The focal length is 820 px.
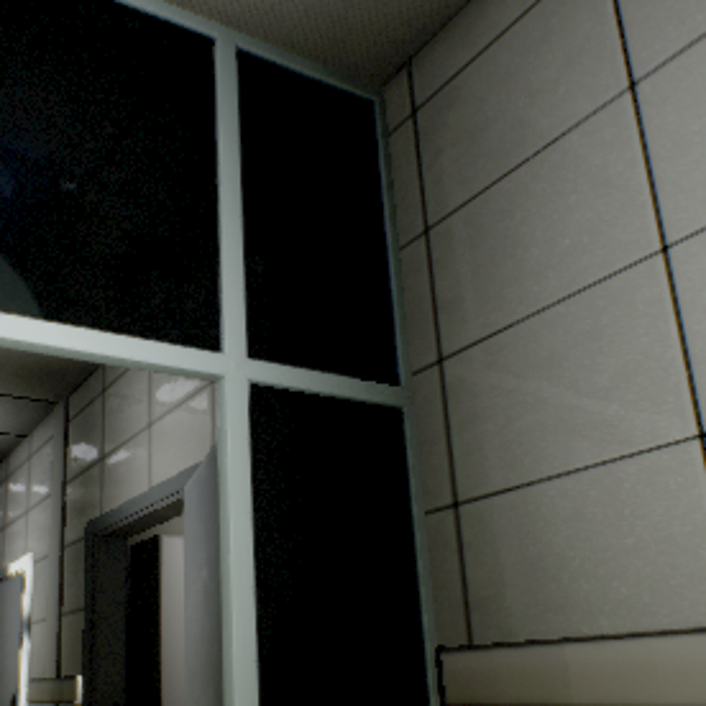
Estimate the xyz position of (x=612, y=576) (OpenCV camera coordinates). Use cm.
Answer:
(64, 58, 213)

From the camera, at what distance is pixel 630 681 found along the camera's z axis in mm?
1977

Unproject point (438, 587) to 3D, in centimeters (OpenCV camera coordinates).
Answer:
(26, 76, 260)

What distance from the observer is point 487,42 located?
2.91 metres

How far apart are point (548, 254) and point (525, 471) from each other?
0.63m

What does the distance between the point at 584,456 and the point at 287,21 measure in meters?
1.80

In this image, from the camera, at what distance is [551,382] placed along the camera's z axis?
2.41 m

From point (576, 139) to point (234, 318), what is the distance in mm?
1106

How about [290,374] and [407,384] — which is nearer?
[290,374]

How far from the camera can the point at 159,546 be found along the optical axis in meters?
5.45

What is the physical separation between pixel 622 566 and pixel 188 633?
2.23 m

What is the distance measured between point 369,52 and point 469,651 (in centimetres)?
212

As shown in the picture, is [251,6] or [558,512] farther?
[251,6]

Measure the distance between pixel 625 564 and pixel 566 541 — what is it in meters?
0.18

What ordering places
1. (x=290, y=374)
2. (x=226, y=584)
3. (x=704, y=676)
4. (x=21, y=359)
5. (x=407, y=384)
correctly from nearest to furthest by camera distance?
(x=704, y=676)
(x=226, y=584)
(x=290, y=374)
(x=407, y=384)
(x=21, y=359)

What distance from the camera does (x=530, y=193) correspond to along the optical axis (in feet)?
8.58

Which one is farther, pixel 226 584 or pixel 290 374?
pixel 290 374

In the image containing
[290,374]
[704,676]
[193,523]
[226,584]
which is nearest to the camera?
[704,676]

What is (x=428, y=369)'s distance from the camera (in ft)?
9.30

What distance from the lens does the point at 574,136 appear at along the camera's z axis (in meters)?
2.52

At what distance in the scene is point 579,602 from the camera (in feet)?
7.17

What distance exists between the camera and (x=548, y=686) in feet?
7.05

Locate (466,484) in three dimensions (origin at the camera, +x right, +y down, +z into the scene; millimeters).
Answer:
(339, 423, 2588)
